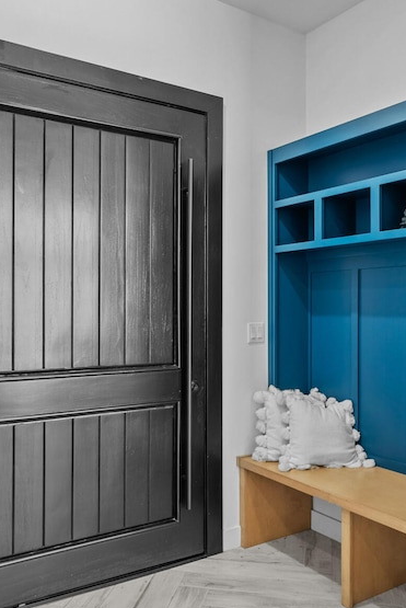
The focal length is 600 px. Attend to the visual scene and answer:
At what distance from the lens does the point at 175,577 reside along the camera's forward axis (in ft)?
8.25

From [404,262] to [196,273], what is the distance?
917 millimetres

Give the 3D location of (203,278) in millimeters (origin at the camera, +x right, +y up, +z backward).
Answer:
(2, 113, -2711)

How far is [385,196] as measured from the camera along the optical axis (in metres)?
2.43

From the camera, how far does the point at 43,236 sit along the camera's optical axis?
2316mm

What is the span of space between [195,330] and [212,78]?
1.17 metres

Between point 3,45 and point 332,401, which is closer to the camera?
point 3,45

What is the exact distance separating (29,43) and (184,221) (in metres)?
0.93

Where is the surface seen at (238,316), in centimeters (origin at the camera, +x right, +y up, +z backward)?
(17, -6, -286)

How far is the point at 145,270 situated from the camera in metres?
2.56

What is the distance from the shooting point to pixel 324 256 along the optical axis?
9.74 feet

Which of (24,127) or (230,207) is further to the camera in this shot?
(230,207)

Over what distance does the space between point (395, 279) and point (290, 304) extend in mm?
575

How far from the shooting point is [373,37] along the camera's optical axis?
2763mm

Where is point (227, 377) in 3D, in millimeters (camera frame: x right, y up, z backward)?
(116, -349, -2818)

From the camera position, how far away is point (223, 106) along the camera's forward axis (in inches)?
111

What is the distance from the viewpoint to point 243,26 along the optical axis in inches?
114

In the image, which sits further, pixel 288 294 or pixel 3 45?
pixel 288 294

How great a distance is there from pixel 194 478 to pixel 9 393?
931mm

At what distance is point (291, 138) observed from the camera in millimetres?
3079

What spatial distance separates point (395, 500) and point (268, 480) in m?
0.78
